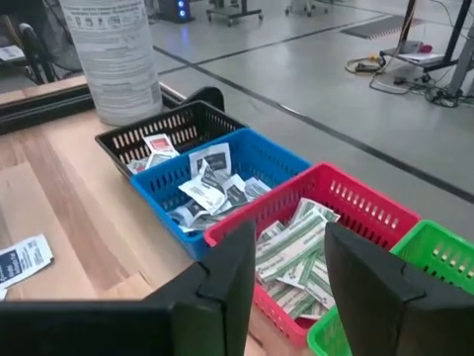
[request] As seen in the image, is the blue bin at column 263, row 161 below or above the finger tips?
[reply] Above.
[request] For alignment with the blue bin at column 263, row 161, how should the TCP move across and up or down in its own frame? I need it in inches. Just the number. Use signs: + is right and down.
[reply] [-0.3, 2.3]
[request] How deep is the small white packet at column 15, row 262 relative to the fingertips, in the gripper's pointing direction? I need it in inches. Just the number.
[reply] 6.3
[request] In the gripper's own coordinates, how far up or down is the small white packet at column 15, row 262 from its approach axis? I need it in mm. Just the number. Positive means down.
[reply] 125
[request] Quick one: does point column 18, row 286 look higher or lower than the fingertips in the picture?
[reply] Lower.
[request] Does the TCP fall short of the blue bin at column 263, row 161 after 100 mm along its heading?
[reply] Yep.
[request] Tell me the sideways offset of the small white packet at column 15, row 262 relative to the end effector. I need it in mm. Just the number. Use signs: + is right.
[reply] -244
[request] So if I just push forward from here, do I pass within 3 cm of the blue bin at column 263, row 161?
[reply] Nope.
